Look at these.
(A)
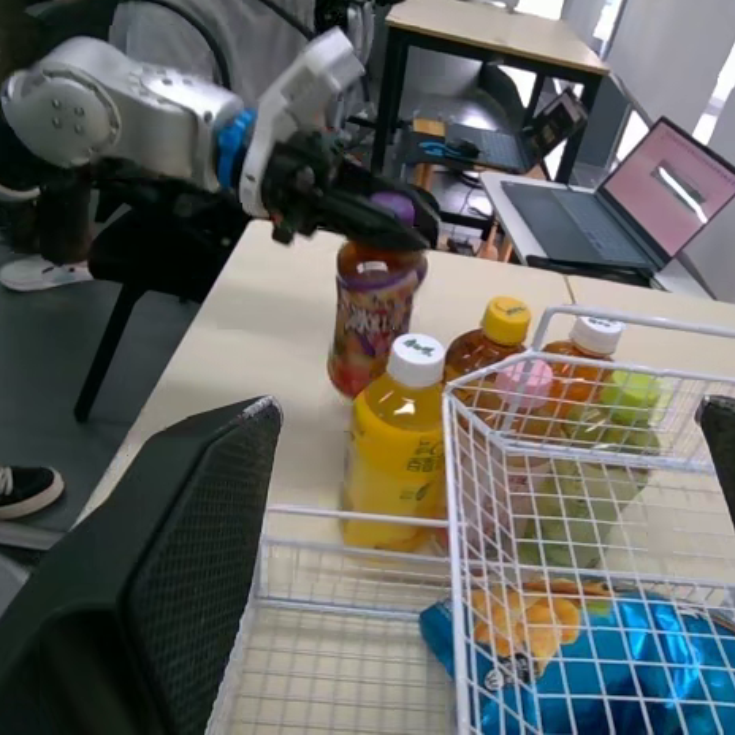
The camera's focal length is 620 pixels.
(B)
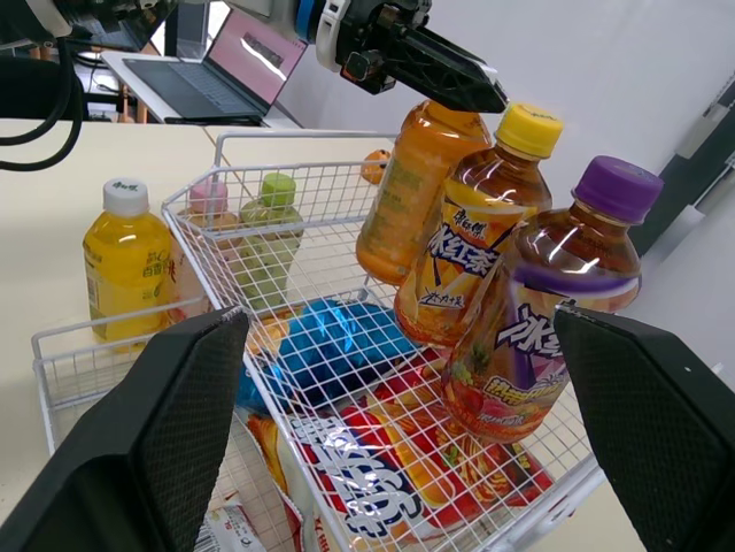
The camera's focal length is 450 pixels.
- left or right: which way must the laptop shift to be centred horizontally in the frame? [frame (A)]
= left
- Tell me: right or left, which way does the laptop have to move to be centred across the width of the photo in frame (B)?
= right
